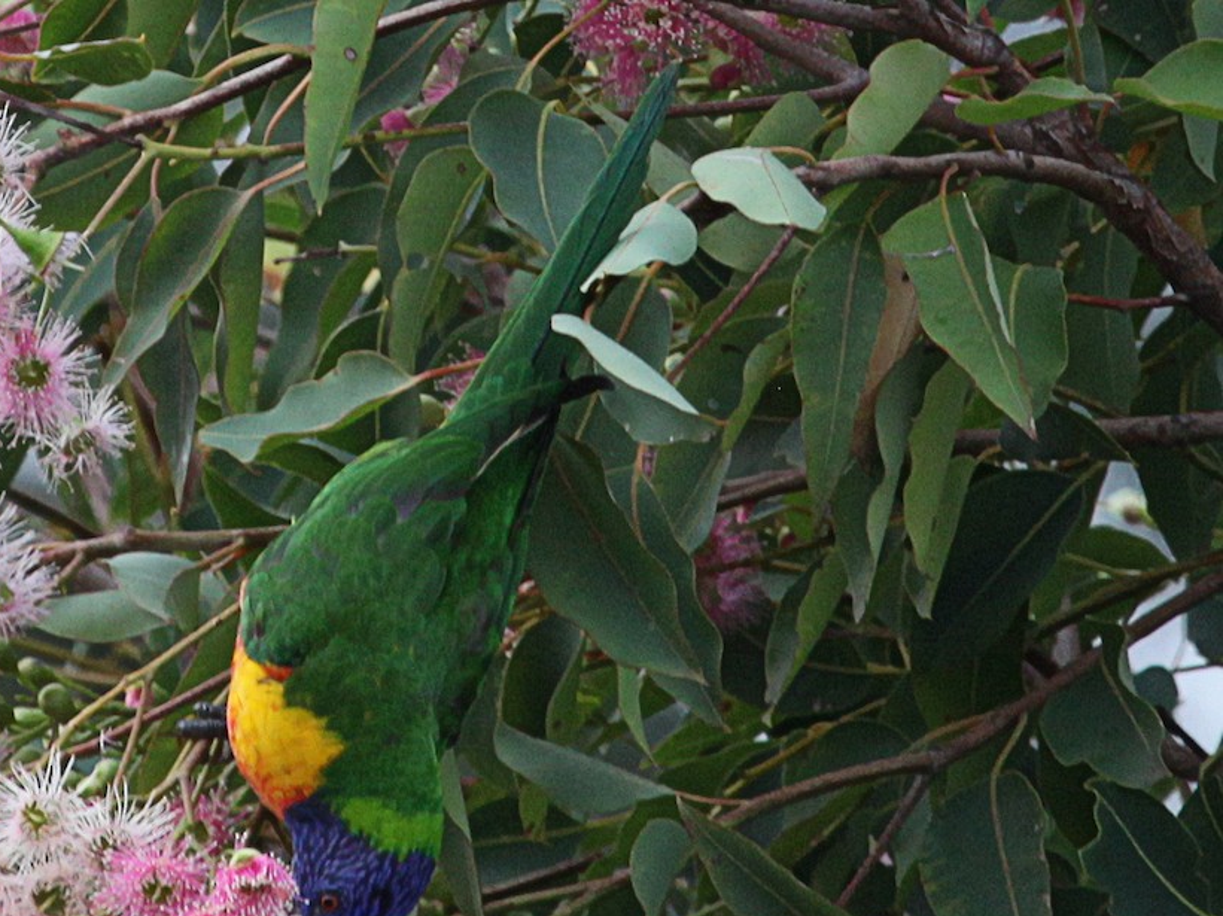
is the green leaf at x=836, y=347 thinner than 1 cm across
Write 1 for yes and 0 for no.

0

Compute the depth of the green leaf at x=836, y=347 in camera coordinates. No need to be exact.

88 cm

